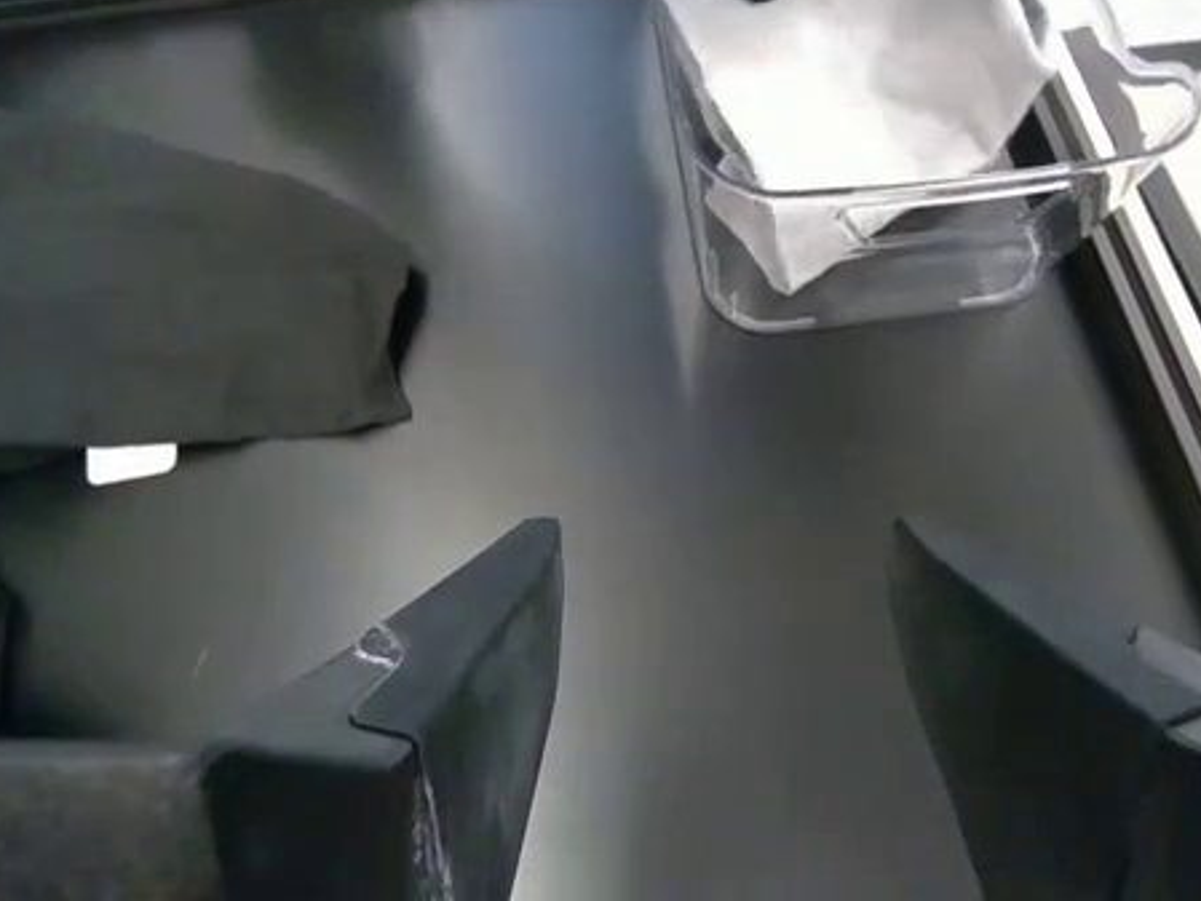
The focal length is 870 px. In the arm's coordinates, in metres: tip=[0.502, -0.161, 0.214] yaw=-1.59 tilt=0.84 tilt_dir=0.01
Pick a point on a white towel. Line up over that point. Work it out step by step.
White towel: pixel (870, 73)
Spot straight below the gripper: (715, 751)
Offset right in the image ≈ 0.065 m
Offset up in the image ≈ 0.244 m
Image right, in the arm's axes = (cos(yaw), sin(yaw)) = (cos(-1.59), sin(-1.59)) = (-0.019, -1.000)
Image up, in the arm's axes = (-sin(yaw), cos(yaw)) = (1.000, -0.019)
Move = offset right · image right + offset up · image up = 0.065 · (-0.019, -1.000) + 0.244 · (1.000, -0.019) = (0.243, -0.070) m
Goal = tip + move = (0.502, -0.161) + (0.243, -0.070) = (0.745, -0.231) m
Distance to move = √(0.243² + (-0.070)²) = 0.253 m
Lined up already (within 0.02 m)? 0.253 ≥ 0.02, so no
